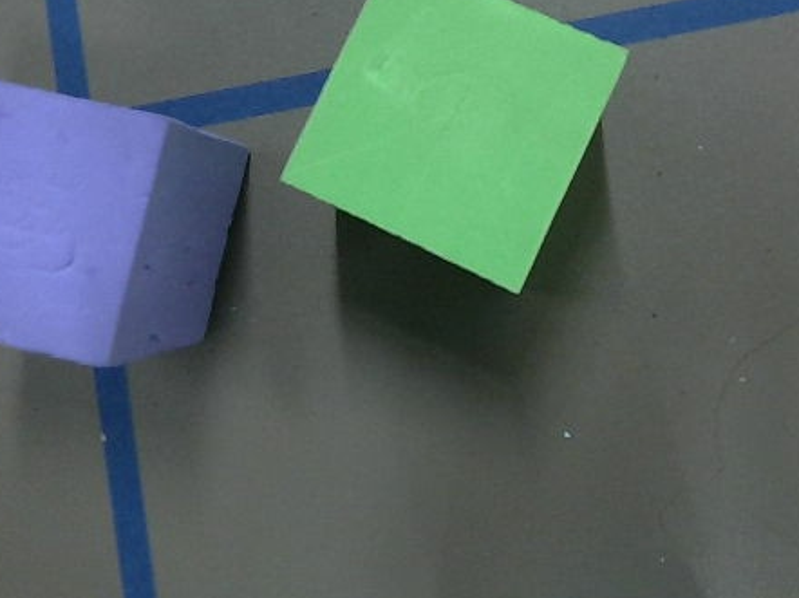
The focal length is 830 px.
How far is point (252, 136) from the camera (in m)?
0.253
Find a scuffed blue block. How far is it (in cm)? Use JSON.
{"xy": [64, 224], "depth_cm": 19.5}
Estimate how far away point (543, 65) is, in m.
0.188
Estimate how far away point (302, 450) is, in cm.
24.5
